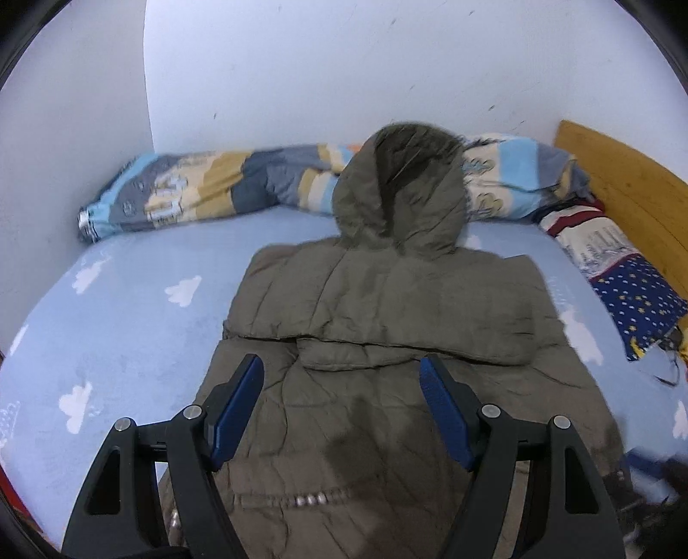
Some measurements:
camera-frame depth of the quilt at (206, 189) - 586 millimetres
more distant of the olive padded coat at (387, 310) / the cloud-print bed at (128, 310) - the cloud-print bed
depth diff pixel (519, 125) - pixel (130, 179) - 208 millimetres
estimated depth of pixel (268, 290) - 323 millimetres
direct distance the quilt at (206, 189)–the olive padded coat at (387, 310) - 574 millimetres
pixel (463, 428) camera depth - 64 millimetres
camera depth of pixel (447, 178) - 457 millimetres
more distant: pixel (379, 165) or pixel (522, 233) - pixel (522, 233)
